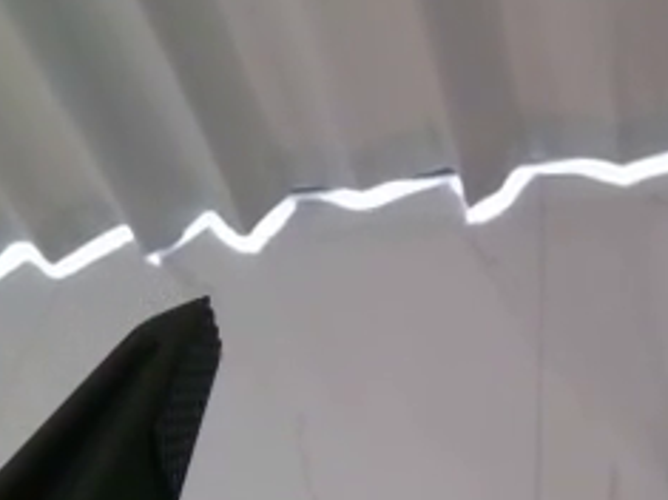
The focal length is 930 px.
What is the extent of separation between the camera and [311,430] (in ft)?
3.624

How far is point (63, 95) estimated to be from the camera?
1316mm

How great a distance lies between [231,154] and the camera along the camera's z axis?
4.479ft

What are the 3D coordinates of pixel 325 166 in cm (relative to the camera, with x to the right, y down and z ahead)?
(-0.9, -11.9, 139.9)

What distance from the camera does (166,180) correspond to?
4.635 feet

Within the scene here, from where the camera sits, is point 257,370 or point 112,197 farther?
point 112,197

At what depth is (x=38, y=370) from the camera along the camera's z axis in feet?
4.335

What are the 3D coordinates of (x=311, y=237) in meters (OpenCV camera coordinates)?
(-0.030, -0.015, 1.364)

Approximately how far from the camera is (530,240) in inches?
48.87

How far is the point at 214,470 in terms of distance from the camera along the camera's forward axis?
1.101 meters

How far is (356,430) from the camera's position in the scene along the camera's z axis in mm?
1085

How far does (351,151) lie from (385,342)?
0.323 metres

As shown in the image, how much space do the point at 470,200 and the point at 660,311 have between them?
33.5 cm

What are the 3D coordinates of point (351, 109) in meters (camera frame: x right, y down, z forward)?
(0.027, -0.192, 1.331)

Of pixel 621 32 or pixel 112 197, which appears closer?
pixel 621 32

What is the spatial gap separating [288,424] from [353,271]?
26.0 centimetres

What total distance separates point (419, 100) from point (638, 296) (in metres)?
0.409

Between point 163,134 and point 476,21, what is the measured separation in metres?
0.466

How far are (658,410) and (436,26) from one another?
558 millimetres

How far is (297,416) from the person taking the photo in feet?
3.699

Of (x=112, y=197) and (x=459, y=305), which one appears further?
(x=112, y=197)
